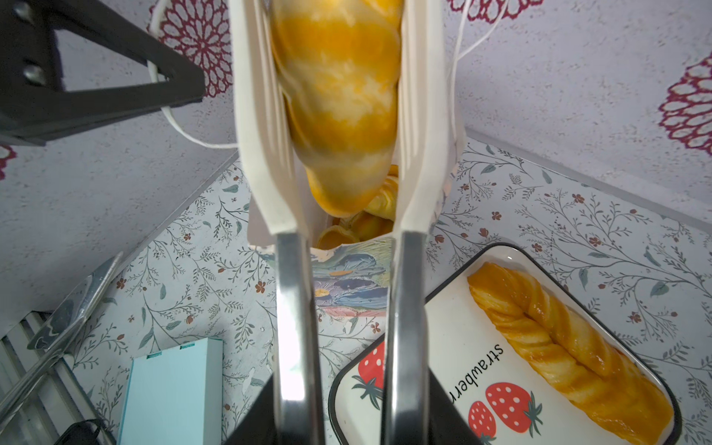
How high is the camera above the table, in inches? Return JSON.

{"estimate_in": 15.5}

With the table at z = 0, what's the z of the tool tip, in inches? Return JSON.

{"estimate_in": 11.4}

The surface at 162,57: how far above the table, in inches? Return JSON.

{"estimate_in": 12.9}

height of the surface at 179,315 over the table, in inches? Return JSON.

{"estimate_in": 0.0}

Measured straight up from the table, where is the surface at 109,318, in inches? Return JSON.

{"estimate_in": 0.0}

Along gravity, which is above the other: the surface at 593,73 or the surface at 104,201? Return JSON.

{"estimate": "surface at 593,73"}

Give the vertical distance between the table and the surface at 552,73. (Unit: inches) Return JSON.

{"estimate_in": 4.8}

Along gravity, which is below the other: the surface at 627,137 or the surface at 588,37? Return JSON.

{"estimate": "surface at 627,137"}

